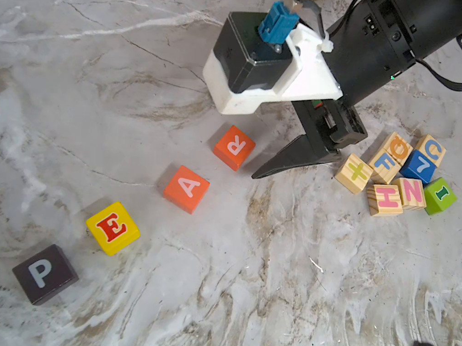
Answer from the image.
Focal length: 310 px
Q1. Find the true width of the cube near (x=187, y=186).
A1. About 30 millimeters

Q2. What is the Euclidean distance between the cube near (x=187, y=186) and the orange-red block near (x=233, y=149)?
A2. About 56 millimeters

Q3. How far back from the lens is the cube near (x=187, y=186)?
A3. About 270 millimeters

